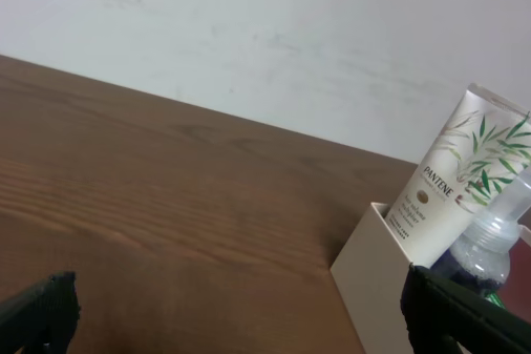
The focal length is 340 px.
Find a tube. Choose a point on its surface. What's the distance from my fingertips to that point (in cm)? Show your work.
Where the fingertips would meet: pixel (230, 286), depth ~ 9.5 cm
Tube: pixel (493, 138), depth ~ 22.1 cm
Forward = object depth - fingertip depth = 22.1 - 9.5 = 12.6 cm
Right of the fingertips ~ 17.2 cm
Down from the fingertips ~ -5.1 cm
Straight-line distance = sqrt(forward**2 + right**2 + down**2) = sqrt(12.6**2 + 17.2**2 + (-5.1)**2) = 21.9 cm
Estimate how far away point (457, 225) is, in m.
0.241
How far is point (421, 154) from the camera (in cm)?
65.5
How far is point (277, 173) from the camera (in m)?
0.488
